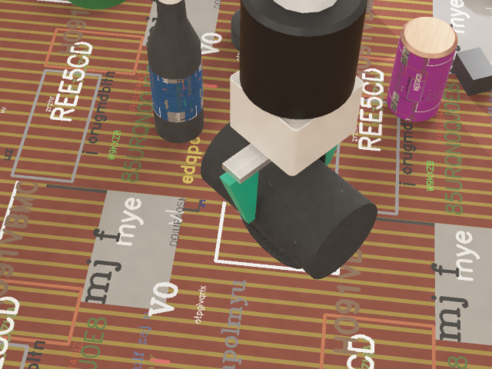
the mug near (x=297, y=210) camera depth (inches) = 24.0
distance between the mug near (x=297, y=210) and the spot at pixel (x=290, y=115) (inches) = 3.7
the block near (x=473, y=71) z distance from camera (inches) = 45.4
